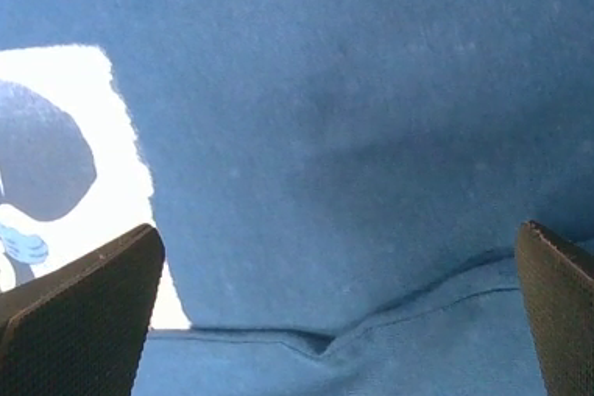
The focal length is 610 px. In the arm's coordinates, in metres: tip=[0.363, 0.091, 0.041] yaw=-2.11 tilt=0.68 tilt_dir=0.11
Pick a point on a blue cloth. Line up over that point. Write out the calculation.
Blue cloth: pixel (409, 19)
Where the gripper would land: (380, 196)
Offset right in the picture ≈ 0.009 m
Offset up in the picture ≈ 0.050 m
Picture right, in the arm's axes = (cos(yaw), sin(yaw)) = (cos(-2.11), sin(-2.11)) = (-0.513, -0.858)
Picture up, in the arm's axes = (-sin(yaw), cos(yaw)) = (0.858, -0.513)
Move = offset right × picture right + offset up × picture up = 0.009 × (-0.513, -0.858) + 0.050 × (0.858, -0.513) = (0.038, -0.033) m
Goal = tip + move = (0.363, 0.091) + (0.038, -0.033) = (0.401, 0.058) m
Distance to move = √(0.038² + (-0.033)²) = 0.050 m
Lined up before the move (within 0.02 m)? 0.050 ≥ 0.02, so no
